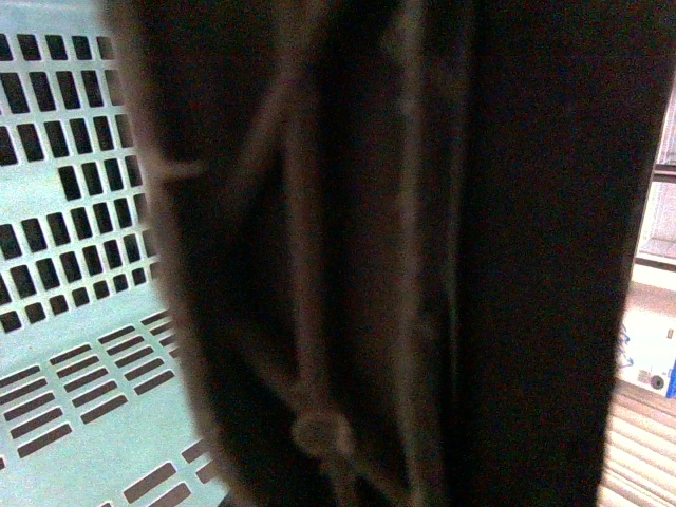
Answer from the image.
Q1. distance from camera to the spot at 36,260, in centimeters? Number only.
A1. 23.0

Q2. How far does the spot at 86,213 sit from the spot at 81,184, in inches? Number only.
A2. 0.7

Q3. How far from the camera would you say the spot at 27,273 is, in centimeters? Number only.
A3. 22.8

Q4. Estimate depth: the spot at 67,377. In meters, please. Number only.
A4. 0.244

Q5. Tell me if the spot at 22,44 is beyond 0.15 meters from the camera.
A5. yep

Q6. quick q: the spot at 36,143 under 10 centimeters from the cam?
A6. nope

